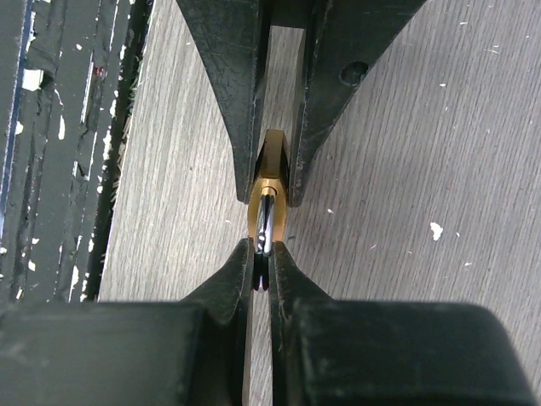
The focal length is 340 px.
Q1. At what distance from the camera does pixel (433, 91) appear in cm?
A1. It's roughly 19.0 centimeters from the lens.

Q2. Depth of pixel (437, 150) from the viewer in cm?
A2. 19.2 centimeters.

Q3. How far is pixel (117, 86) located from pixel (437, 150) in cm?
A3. I'd say 19.1 centimeters.

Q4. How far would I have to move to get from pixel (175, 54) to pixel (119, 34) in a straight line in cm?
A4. That's roughly 3.6 centimeters.

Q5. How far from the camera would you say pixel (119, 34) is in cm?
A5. Estimated at 19.5 centimeters.

